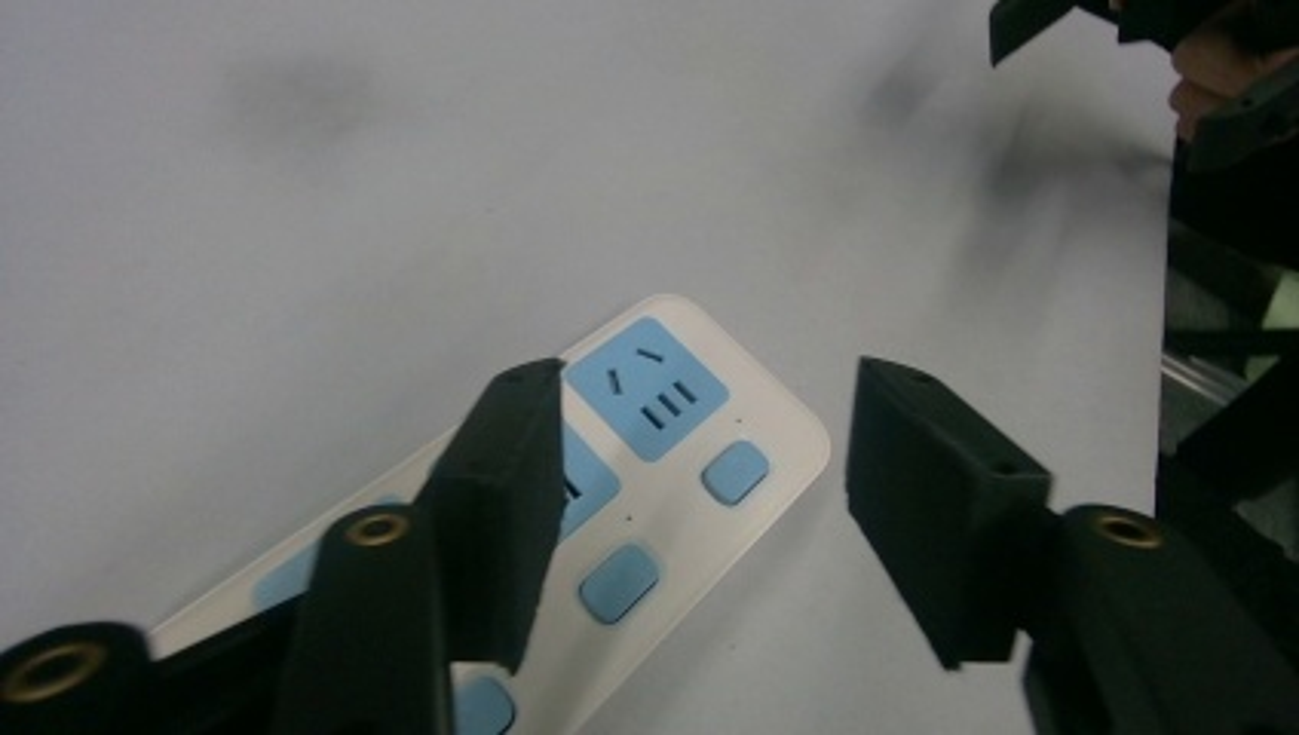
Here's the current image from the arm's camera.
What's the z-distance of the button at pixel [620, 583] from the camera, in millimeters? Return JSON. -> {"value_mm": 153}
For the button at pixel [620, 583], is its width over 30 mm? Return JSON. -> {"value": false}
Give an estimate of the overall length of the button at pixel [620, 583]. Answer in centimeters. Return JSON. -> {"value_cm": 1.8}
